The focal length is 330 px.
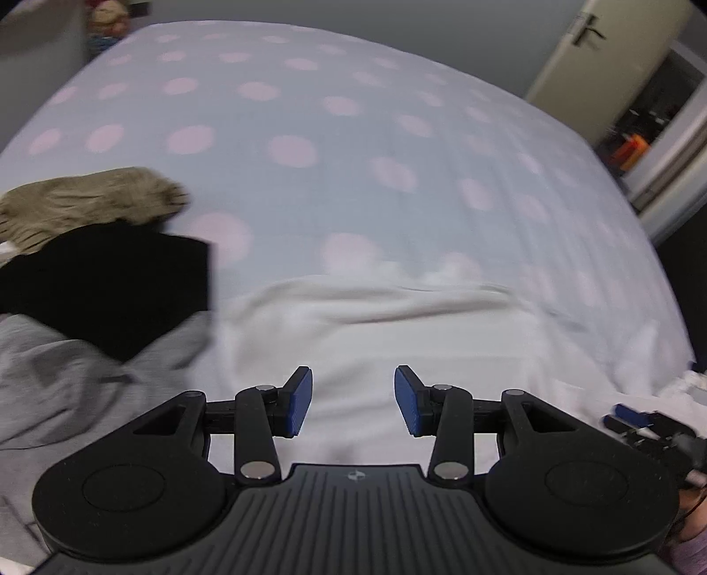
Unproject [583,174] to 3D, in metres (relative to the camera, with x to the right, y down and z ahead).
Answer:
(0.682, -0.360, 0.753)

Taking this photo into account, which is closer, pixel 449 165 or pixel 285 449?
pixel 285 449

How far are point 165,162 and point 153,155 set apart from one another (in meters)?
0.029

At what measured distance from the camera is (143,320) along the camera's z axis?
0.221 metres

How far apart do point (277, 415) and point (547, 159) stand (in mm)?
885

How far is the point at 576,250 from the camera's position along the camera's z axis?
519 mm

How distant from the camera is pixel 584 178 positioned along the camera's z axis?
29.05 inches

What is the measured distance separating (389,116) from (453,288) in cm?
36.2

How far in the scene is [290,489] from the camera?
54mm

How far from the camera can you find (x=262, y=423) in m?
0.079

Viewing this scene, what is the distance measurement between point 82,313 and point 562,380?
20.39 inches

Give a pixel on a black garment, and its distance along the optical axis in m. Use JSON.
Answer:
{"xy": [110, 283], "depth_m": 0.216}

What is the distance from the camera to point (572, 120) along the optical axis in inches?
62.72

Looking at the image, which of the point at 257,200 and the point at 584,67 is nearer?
the point at 257,200

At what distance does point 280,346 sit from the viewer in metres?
0.278

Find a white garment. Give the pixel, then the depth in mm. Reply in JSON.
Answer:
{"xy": [376, 327], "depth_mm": 319}

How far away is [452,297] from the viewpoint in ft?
1.176

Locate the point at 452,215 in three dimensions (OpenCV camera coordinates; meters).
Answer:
(0.140, -0.112, 0.441)

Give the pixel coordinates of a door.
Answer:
(596, 53)
